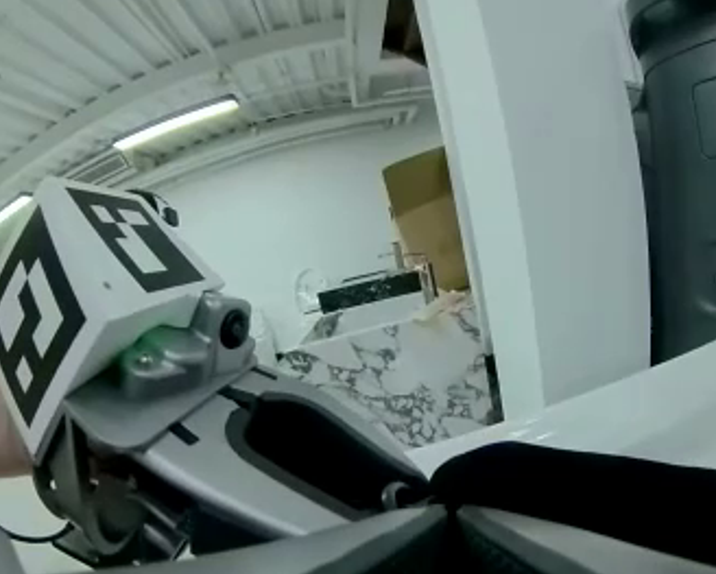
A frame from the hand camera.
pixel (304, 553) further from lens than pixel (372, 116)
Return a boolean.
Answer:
false
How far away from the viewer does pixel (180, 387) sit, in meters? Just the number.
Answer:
0.117
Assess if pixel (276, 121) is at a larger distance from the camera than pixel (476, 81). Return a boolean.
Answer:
true
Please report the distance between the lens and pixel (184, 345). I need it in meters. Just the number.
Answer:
0.126
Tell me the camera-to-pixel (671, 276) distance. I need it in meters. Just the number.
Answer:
0.416
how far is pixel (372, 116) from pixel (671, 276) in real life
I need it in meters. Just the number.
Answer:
3.697
